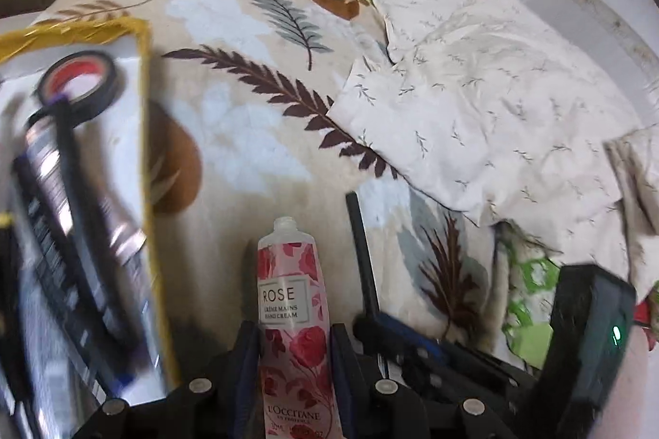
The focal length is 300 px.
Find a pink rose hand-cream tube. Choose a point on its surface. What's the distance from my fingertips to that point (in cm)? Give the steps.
Where the fingertips would meet: at (292, 329), depth ≈ 13.1 cm
Pink rose hand-cream tube: at (292, 293), depth ≈ 11.2 cm
Ahead = object depth - fingertip depth = 11.2 - 13.1 = -1.9 cm
Right of the fingertips ≈ 0.0 cm
Down from the fingertips ≈ -1.9 cm
Distance = √(ahead² + right² + down²) = √((-1.9)² + 0.0² + (-1.9)²) = 2.7 cm
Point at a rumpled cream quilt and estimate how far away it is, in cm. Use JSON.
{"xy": [488, 112], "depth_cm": 21.6}
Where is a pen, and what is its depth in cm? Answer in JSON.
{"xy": [363, 255], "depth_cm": 19.8}
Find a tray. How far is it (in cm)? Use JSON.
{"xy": [140, 122], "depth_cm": 11.8}
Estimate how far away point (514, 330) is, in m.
0.243
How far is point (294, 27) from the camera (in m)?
0.241
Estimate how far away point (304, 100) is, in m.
0.219
